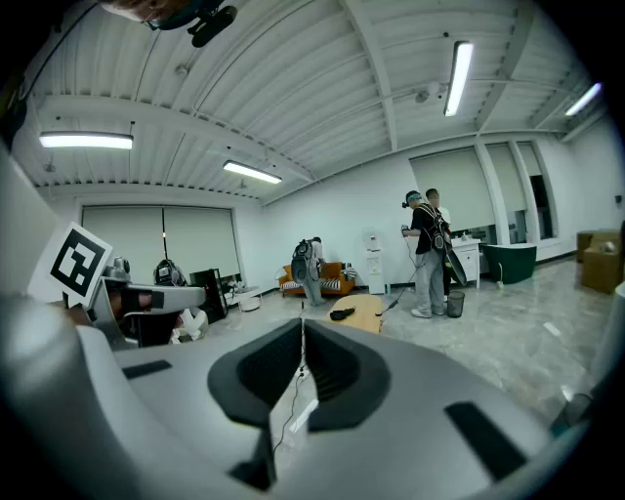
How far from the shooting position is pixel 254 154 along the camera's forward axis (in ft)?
6.296

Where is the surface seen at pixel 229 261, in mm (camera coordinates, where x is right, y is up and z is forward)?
(-1898, -291, 3476)

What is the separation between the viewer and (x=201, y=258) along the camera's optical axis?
2897mm

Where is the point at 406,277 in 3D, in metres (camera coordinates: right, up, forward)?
(1.956, -0.545, 2.498)

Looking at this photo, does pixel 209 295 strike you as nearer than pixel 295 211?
Yes

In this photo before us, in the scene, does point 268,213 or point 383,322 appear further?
point 268,213

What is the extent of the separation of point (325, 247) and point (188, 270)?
10.026 ft

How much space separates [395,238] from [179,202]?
14.413ft

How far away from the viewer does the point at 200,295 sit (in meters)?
0.162

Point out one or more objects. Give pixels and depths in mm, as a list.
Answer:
- umbrella (342, 313): 1178 mm

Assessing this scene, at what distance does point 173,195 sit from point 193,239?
3.373 ft

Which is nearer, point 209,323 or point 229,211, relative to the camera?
point 209,323

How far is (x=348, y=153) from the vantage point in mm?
2568

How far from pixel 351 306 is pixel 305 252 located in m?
1.161

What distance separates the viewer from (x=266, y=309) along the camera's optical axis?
289.5cm

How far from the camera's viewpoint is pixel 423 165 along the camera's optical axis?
2178mm

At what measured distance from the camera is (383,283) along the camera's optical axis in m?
2.494

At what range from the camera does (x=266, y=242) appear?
13.869ft
